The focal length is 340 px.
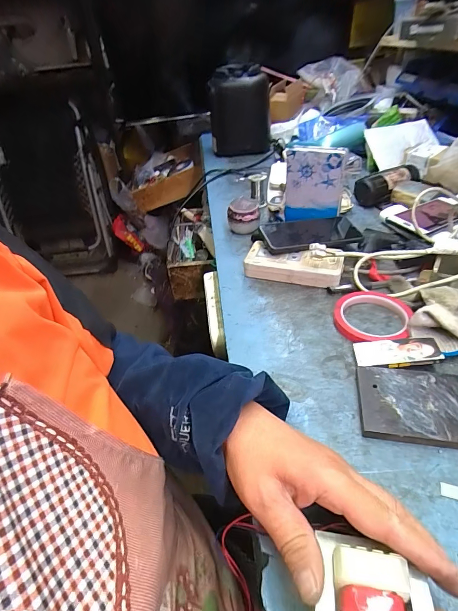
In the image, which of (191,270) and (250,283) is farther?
(191,270)

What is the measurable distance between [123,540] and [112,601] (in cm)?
2.8

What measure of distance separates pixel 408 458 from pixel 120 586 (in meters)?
0.261

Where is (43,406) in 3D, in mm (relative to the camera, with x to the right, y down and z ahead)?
(-99, 54, 182)

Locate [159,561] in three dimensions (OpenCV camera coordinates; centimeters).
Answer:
(-4.1, 15.2, 20.2)

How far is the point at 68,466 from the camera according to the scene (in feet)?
0.595

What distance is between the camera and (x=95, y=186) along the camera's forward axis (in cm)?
190.0

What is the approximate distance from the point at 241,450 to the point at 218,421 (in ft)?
0.086

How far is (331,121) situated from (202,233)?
0.515 metres

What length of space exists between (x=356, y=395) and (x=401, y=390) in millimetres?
44

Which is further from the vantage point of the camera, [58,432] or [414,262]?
[414,262]

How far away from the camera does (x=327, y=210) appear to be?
612 millimetres

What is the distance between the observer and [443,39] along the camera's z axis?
66.9cm

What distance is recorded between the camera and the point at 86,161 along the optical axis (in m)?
1.839

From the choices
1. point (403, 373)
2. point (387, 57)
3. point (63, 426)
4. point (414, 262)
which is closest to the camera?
point (63, 426)

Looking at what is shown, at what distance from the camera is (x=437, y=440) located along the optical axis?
313 millimetres

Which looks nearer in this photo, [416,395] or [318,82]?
[416,395]

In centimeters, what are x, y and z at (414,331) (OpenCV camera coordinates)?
(22.4, 3.1, 40.9)

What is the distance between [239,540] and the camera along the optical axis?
0.391m

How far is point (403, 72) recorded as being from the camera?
96.7 centimetres

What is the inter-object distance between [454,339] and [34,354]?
424 mm

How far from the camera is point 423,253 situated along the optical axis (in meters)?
0.498

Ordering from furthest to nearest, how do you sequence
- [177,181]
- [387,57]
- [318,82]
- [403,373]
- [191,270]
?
[177,181]
[318,82]
[387,57]
[191,270]
[403,373]
